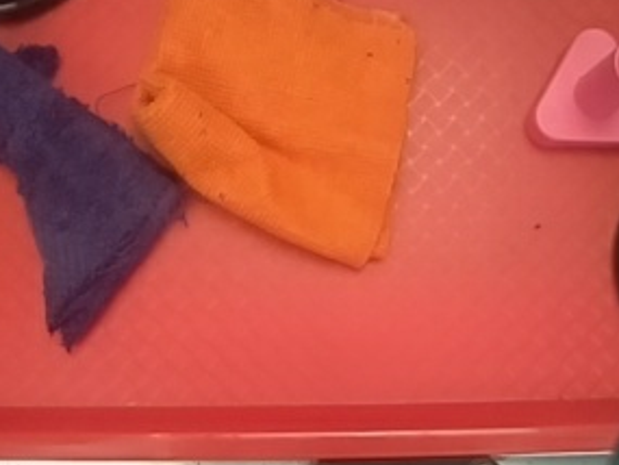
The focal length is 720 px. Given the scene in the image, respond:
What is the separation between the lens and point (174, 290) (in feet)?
0.947

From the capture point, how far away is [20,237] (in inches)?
11.54

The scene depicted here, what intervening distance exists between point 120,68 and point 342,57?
91mm

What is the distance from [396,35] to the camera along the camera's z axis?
0.288 metres

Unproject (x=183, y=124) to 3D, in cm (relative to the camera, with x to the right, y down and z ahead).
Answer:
(-4.6, -3.9, 26.7)

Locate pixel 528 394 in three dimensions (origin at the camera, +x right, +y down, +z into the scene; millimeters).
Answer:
(88, 65, 281)

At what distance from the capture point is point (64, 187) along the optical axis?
28.8 centimetres

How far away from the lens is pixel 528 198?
0.289 meters

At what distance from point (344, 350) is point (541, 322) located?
0.081 meters

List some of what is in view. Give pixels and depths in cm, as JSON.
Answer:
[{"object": "pink peg", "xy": [602, 94], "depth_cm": 26.3}, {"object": "orange cloth", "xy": [279, 107], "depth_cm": 27.6}, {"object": "dark blue cloth", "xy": [66, 181], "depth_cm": 28.8}, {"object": "red tray", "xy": [339, 361], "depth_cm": 28.4}]

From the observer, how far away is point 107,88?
29.8cm

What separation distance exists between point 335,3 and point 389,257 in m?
0.103

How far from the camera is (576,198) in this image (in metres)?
0.288

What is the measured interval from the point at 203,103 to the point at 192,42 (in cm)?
2.6

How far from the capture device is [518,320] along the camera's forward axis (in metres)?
0.284
